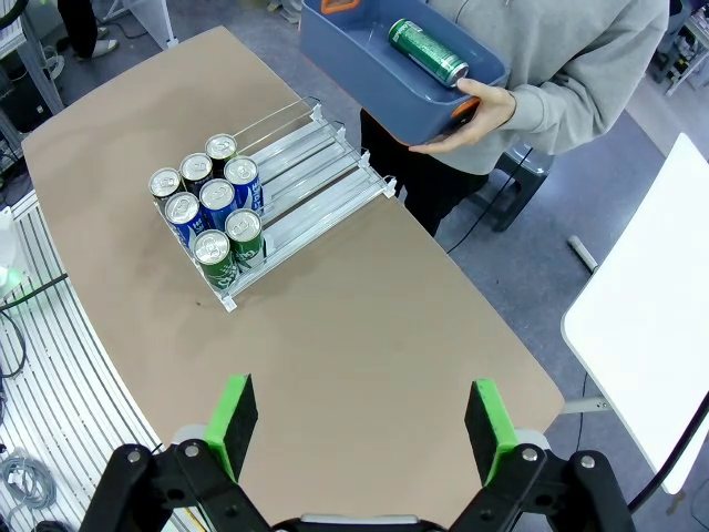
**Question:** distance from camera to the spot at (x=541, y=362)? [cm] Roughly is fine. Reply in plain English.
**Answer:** 165 cm from the camera.

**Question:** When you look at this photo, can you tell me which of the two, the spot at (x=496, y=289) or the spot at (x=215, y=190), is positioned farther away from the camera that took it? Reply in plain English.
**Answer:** It would be the spot at (x=496, y=289).

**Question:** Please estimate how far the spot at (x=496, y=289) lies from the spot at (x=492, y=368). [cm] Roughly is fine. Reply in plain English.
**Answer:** Around 114 cm, point to point.

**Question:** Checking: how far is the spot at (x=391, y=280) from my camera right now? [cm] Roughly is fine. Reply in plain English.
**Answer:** 69 cm, roughly.

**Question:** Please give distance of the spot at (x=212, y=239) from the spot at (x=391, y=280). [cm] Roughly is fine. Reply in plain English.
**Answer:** Straight line: 32 cm.

